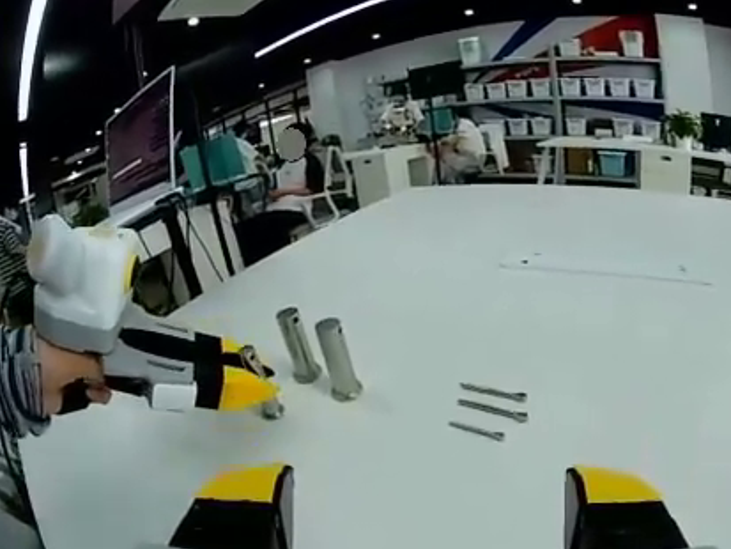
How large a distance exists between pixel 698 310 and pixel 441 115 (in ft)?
12.966

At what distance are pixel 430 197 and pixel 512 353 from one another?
0.735m

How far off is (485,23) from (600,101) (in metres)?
2.110

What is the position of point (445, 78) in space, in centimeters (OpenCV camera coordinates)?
(79.5, -213.0, 359.6)

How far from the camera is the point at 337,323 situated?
0.883 ft

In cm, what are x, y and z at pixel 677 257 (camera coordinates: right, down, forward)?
(43.4, -3.5, 39.4)

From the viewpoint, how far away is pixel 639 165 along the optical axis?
6.972 ft

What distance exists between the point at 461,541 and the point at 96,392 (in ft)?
0.806

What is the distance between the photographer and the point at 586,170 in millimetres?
3892

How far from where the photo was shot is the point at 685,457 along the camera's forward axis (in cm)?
14.4

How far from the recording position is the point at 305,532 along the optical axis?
6.85 inches

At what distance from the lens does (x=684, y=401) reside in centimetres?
18.4

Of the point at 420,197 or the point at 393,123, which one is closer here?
the point at 420,197

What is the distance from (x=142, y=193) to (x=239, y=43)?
1.478m

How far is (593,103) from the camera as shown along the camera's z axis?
384.2 centimetres

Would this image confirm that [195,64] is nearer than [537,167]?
Yes

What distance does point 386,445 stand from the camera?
230 millimetres

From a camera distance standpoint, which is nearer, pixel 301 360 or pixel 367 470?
pixel 367 470

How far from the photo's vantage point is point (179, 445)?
25.9 cm

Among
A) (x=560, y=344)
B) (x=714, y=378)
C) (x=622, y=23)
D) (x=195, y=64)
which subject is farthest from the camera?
(x=622, y=23)

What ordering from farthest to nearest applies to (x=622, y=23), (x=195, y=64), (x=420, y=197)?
(x=622, y=23) → (x=195, y=64) → (x=420, y=197)

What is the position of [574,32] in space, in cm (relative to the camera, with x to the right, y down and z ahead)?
(273.2, -347.1, 381.4)

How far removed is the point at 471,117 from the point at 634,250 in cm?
532.5
